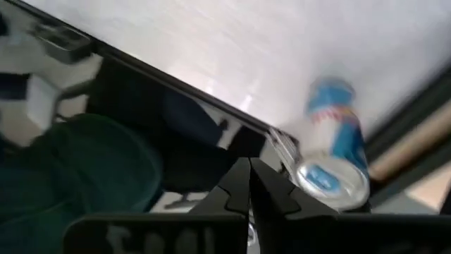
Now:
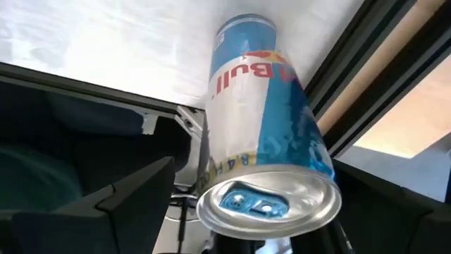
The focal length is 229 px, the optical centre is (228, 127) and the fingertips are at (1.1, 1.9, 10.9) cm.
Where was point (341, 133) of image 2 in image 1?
[393, 178]
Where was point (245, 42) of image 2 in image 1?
[330, 99]
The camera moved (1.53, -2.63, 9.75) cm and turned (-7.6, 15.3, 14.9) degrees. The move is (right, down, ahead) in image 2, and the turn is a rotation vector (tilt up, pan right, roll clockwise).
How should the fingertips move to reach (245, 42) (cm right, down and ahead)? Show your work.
In image 1: (330, 99)
Lens distortion: small, but there's too little parallax to triangulate reliably
Depth by eye ~ 12.8 cm
Right of the camera = (x - centre x) * depth / focal length = (245 - 228) * 12.8 / 229 = 1.0 cm
Down from the camera = (y - centre y) * depth / focal length = (42 - 127) * 12.8 / 229 = -4.8 cm
From the fingertips = (right, down, depth) - fingertips = (1.0, -4.8, 12.8) - (1.1, 1.9, 10.9) = (-0.1, -6.7, 1.9) cm
Would the fingertips close on that exact spot? no
